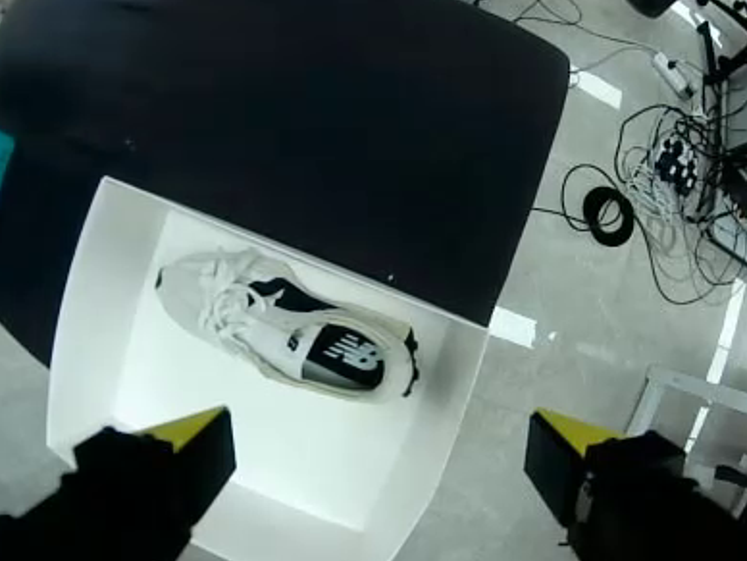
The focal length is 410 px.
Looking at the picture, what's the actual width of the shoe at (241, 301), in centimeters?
8.8 cm
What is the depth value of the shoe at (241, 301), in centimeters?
37.2 cm
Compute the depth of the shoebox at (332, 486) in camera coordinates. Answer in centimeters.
44.2 cm
